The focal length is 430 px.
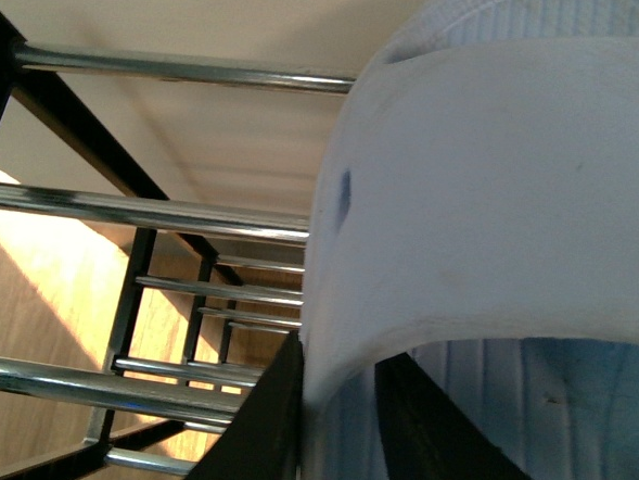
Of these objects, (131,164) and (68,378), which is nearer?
(68,378)

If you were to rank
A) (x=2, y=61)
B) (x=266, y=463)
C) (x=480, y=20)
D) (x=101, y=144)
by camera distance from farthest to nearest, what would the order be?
(x=101, y=144) → (x=2, y=61) → (x=480, y=20) → (x=266, y=463)

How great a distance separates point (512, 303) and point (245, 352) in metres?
0.616

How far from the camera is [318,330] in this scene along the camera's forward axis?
82 millimetres

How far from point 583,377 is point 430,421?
9.6 centimetres

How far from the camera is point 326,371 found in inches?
3.00

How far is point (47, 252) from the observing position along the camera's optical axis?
69.4 centimetres

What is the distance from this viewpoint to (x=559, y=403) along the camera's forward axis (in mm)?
136

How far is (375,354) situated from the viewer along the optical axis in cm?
7.2

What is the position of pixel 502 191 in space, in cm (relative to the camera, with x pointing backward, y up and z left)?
(-7.1, 0.8, -3.0)

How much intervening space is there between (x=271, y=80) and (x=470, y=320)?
0.126 meters

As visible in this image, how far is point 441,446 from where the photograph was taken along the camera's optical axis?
0.212 feet

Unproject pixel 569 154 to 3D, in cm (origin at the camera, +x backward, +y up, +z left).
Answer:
(-7.3, 1.4, -4.2)

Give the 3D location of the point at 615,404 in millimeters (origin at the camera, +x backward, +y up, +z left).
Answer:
(-134, -51, -92)

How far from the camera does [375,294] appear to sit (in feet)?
0.240

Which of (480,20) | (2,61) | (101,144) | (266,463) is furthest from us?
(101,144)

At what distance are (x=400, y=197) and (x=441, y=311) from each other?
2.4 cm

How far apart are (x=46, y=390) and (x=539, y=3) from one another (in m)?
0.181

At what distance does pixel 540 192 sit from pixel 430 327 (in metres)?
0.028

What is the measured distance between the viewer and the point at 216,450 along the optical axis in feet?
0.208

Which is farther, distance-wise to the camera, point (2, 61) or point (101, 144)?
point (101, 144)

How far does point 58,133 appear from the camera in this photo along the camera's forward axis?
206 millimetres

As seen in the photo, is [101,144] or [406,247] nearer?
[406,247]
